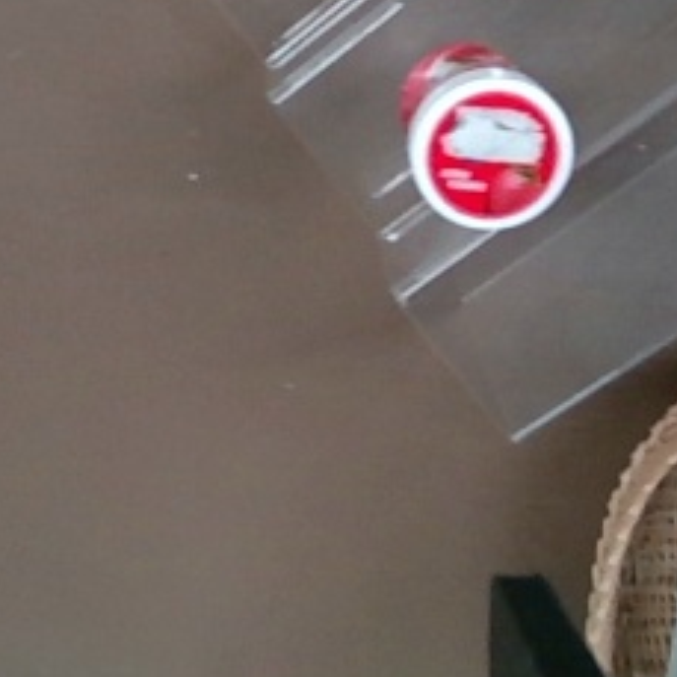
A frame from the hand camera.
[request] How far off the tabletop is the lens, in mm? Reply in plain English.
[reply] The lens's height over the tabletop is 553 mm.
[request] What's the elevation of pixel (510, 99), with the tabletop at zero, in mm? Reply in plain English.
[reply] Measured up from the tabletop, pixel (510, 99) is at 172 mm.
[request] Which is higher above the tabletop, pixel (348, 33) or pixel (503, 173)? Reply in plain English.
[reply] Of pixel (348, 33) and pixel (503, 173), pixel (503, 173) is higher.
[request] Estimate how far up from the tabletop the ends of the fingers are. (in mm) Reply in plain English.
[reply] To bring its tips level with the tabletop, the hand must descend 420 mm.
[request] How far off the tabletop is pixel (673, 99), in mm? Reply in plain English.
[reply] Pixel (673, 99) is 24 mm above the tabletop.
